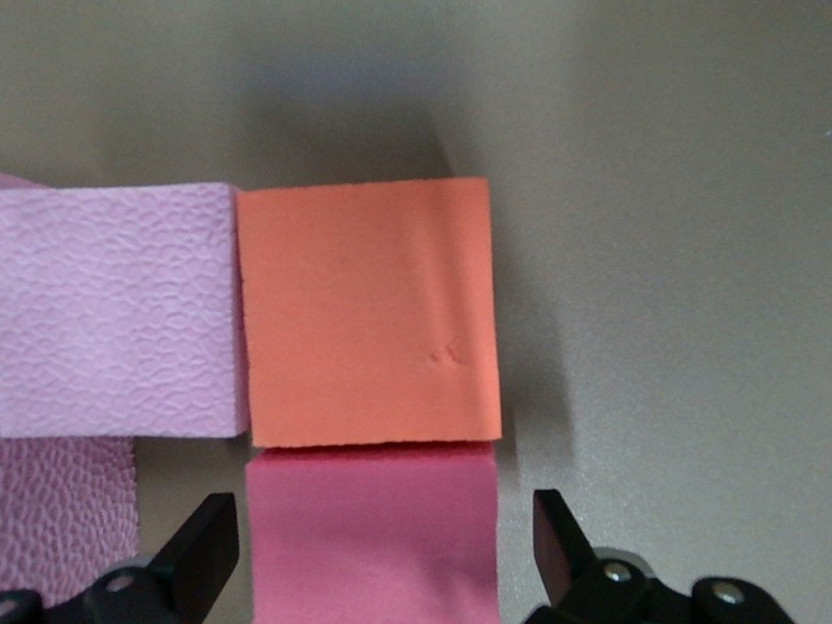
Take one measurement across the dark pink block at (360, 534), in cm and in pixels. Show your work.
True span ≈ 5.9 cm
Opposite edges: (252, 536), (496, 533)
Apparent span = √((496 - 252)² + (536 - 533)²) = 244 px
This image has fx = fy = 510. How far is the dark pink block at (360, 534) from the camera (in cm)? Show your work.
Distance from the camera = focal length × true span / apparent span = 510 × 5.9 / 244 = 12.3 cm
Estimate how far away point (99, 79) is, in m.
0.18
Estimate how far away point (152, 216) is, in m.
0.12
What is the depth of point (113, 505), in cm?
16.9
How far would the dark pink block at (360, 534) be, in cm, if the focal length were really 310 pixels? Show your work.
Distance from the camera = focal length × true span / apparent span = 310 × 5.9 / 244 = 7.5 cm
